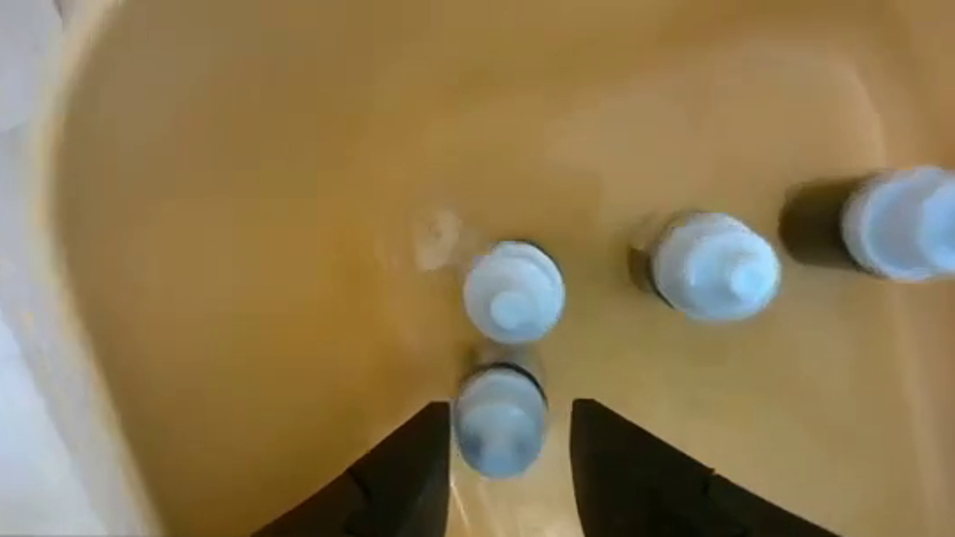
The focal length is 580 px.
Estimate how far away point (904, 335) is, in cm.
12.6
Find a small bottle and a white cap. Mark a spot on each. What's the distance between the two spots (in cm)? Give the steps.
Small bottle: at (932, 220), depth ≈ 8.7 cm
White cap: at (516, 286), depth ≈ 9.8 cm
Difference in the image plane ≈ 6.3 cm
Depth difference = 9.8 - 8.7 = 1.1 cm
Total distance = √(difference in the image plane² + depth difference²) = √(6.3² + 1.1²) = 6.4 cm
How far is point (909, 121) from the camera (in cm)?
11.8
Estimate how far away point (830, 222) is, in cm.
11.5
